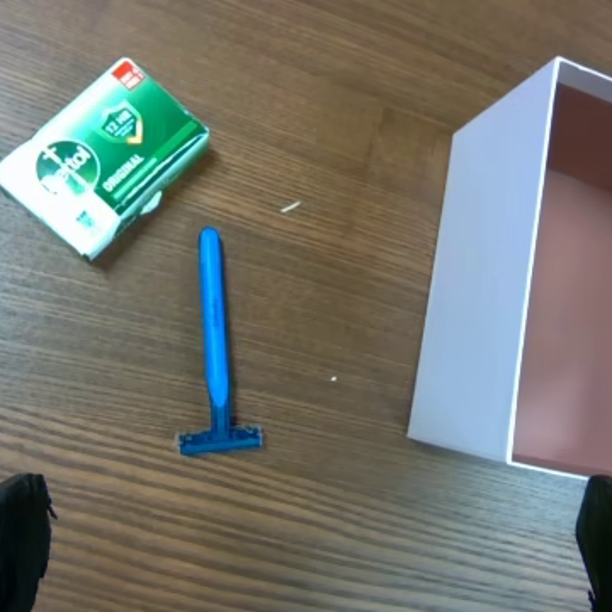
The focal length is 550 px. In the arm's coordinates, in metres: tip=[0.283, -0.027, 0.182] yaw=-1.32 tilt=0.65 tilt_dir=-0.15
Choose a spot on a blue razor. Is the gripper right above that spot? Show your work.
Blue razor: at (223, 439)
Spot straight below the gripper: (206, 421)
Offset right in the image ≈ 0.008 m
Offset up in the image ≈ -0.008 m
Image right, in the arm's axes = (cos(yaw), sin(yaw)) = (cos(-1.32), sin(-1.32)) = (0.248, -0.969)
Image up, in the arm's axes = (-sin(yaw), cos(yaw)) = (0.969, 0.248)
Move = offset right × image right + offset up × image up = 0.008 × (0.248, -0.969) + (-0.008) × (0.969, 0.248) = (-0.006, -0.010) m
Goal = tip + move = (0.283, -0.027) + (-0.006, -0.010) = (0.277, -0.037) m
Length of the move = √((-0.006)² + (-0.010)²) = 0.012 m
Lined up (within 0.02 m)? 0.012 < 0.02, so yes
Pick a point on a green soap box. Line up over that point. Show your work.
Green soap box: at (87, 175)
Spot straight below the gripper: (206, 421)
Offset right in the image ≈ -0.060 m
Offset up in the image ≈ 0.113 m
Image right, in the arm's axes = (cos(yaw), sin(yaw)) = (cos(-1.32), sin(-1.32)) = (0.248, -0.969)
Image up, in the arm's axes = (-sin(yaw), cos(yaw)) = (0.969, 0.248)
Move = offset right × image right + offset up × image up = -0.060 × (0.248, -0.969) + 0.113 × (0.969, 0.248) = (0.095, 0.086) m
Goal = tip + move = (0.283, -0.027) + (0.095, 0.086) = (0.378, 0.059) m
Length of the move = √(0.095² + 0.086²) = 0.128 m
Lined up before the move (within 0.02 m)? 0.128 ≥ 0.02, so no
